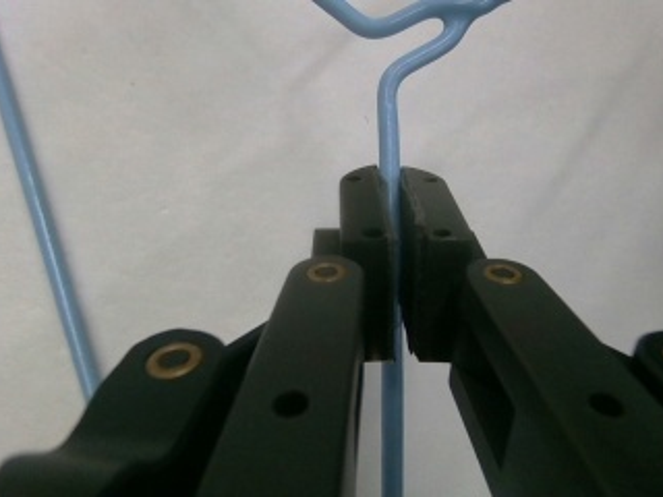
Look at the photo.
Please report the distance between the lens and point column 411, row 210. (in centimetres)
8.0 cm
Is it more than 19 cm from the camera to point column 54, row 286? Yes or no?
no
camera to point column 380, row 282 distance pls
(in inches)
2.7 in
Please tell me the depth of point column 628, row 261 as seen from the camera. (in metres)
0.157 m
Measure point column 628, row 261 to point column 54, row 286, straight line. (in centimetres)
18.6 cm
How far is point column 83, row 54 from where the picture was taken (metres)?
0.144 m
